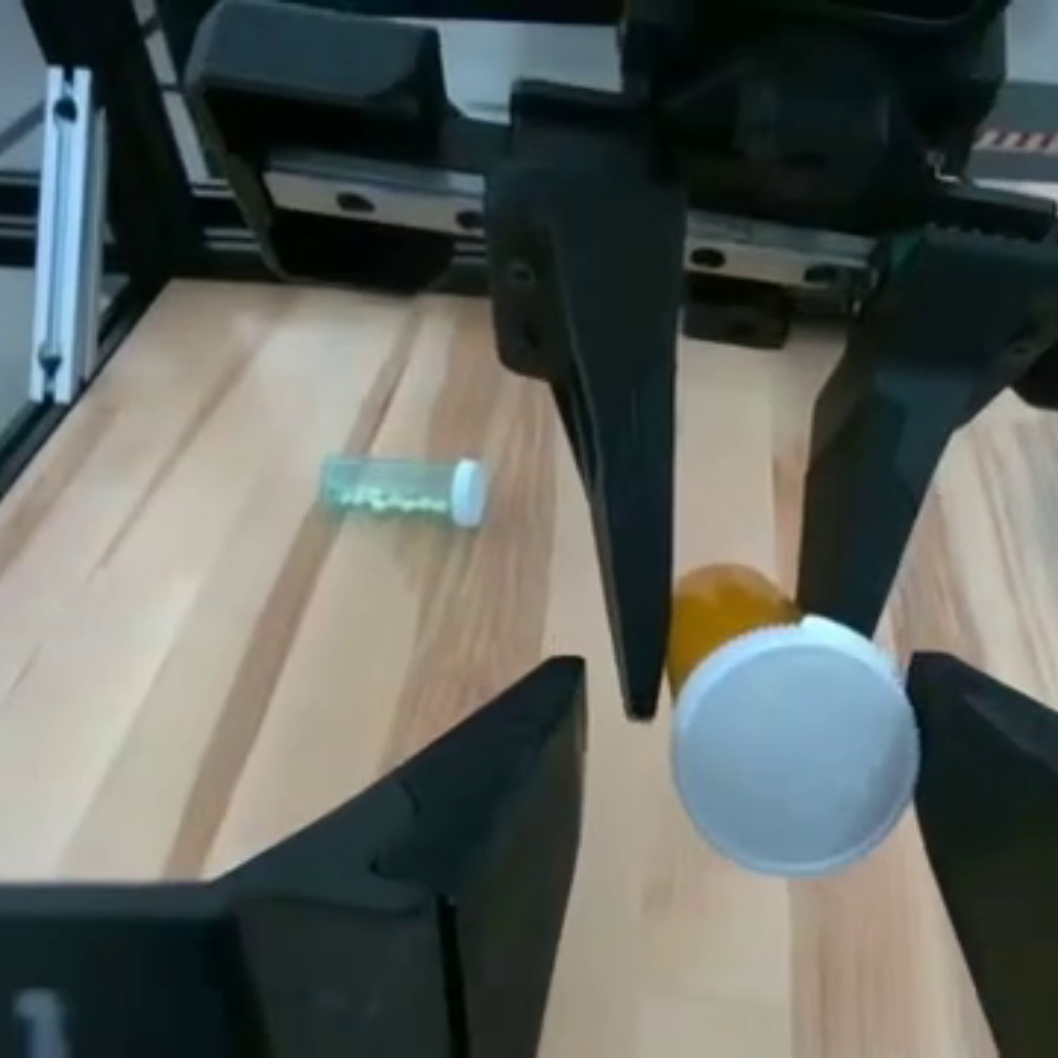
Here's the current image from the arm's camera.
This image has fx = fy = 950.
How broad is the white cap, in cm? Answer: About 2.5 centimetres
